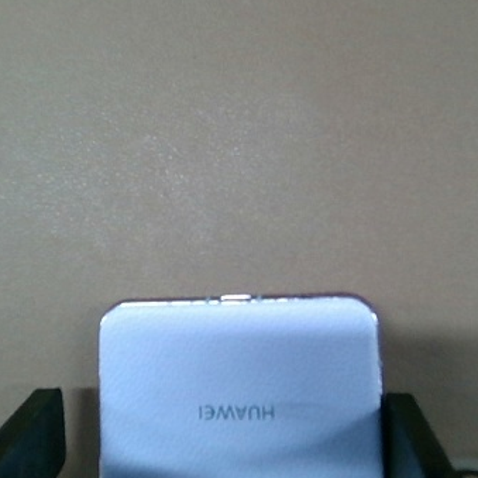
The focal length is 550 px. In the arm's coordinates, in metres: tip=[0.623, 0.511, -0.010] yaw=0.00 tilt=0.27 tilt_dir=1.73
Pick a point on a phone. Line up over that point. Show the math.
Phone: pixel (241, 399)
Where the gripper would land: (229, 406)
Gap right in the picture ≈ 0.005 m
Gap up in the picture ≈ 0.006 m
Picture right, in the arm's axes = (cos(yaw), sin(yaw)) = (cos(0.00), sin(0.00)) = (1.000, 0.000)
Picture up, in the arm's axes = (-sin(yaw), cos(yaw)) = (0.000, 1.000)
Move = gap right × picture right + gap up × picture up = 0.005 × (1.000, 0.000) + 0.006 × (0.000, 1.000) = (0.005, 0.006) m
New position = tip + move = (0.623, 0.511) + (0.005, 0.006) = (0.628, 0.517) m
Length of the move = √(0.005² + 0.006²) = 0.008 m
Lined up already (within 0.02 m)? 0.008 < 0.02, so yes
